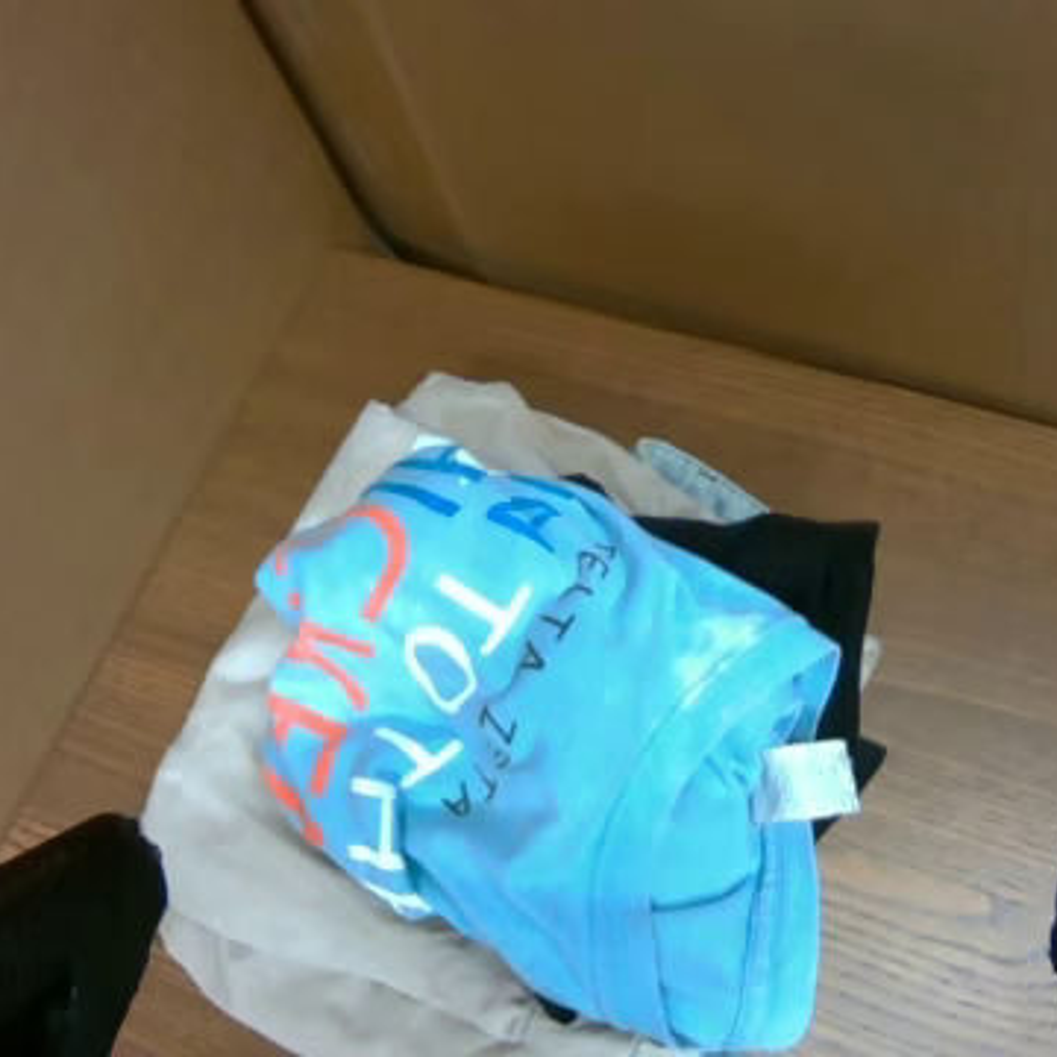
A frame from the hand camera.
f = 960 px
Input: If the T-shirt at <541, 685> and the small white tag at <803, 791> were each laid flat in a case, which would need the longer case, the T-shirt at <541, 685> or the small white tag at <803, 791>?
Output: the T-shirt
Input: Scanned at equal distance, which of the T-shirt at <541, 685> or the small white tag at <803, 791> would fill fewer pixels of a time-of-flight sensor's image?
Output: the small white tag
